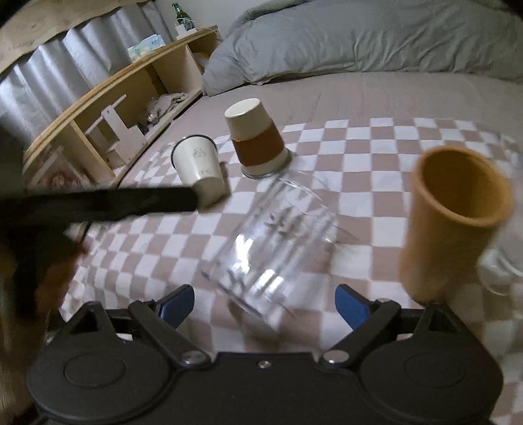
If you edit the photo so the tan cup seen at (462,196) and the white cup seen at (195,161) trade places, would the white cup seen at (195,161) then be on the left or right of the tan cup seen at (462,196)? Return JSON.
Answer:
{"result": "right"}
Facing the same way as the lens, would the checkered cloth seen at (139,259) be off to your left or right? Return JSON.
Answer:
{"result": "left"}
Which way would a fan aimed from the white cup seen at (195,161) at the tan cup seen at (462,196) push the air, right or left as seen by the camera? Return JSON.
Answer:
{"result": "right"}
